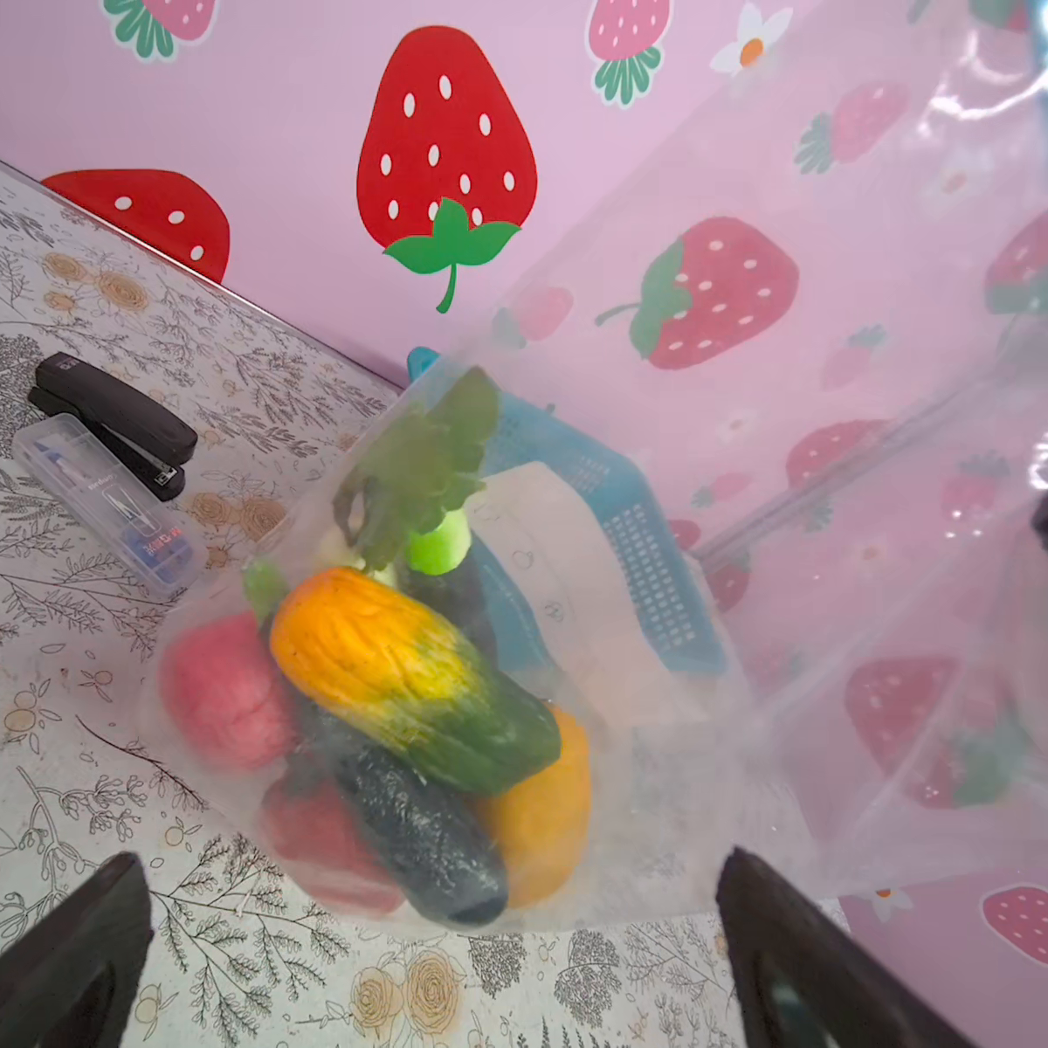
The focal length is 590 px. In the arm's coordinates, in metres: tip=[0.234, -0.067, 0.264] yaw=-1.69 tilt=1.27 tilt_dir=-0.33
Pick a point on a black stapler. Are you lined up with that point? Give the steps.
Black stapler: pixel (141, 430)
Spot straight below the gripper: (79, 1040)
Gap right in the image ≈ -0.079 m, after correcting for the viewing angle (in raw pixels, the point is right of the landing spot)
Gap up in the image ≈ 0.283 m
Image right, in the arm's axes = (cos(yaw), sin(yaw)) = (cos(-1.69), sin(-1.69)) = (-0.119, -0.993)
Image up, in the arm's axes = (-sin(yaw), cos(yaw)) = (0.993, -0.119)
Move = gap right · image right + gap up · image up = -0.079 · (-0.119, -0.993) + 0.283 · (0.993, -0.119) = (0.290, 0.045) m
Target = tip + move = (0.234, -0.067) + (0.290, 0.045) = (0.524, -0.022) m
Length of the move = √(0.290² + 0.045²) = 0.293 m
Lined up (within 0.02 m)? 0.293 ≥ 0.02, so no
